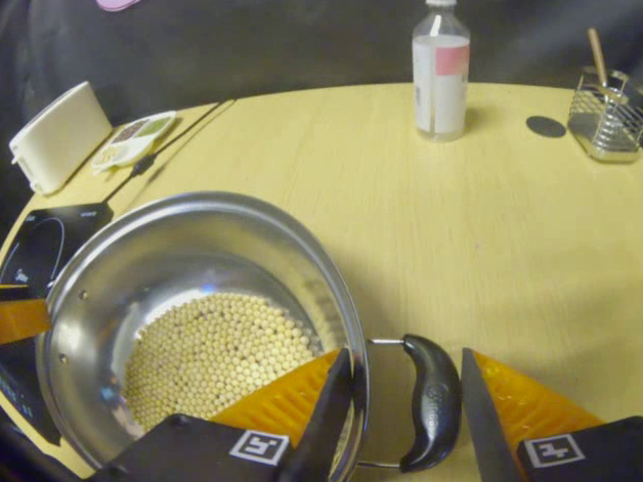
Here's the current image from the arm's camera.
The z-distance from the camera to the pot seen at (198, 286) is 27.9 cm.
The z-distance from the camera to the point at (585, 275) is 20.0 cm.
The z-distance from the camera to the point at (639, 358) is 14.2 cm.
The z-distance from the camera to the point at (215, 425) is 8.2 cm.
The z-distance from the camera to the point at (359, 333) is 15.0 cm.
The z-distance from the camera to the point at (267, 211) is 21.0 cm.
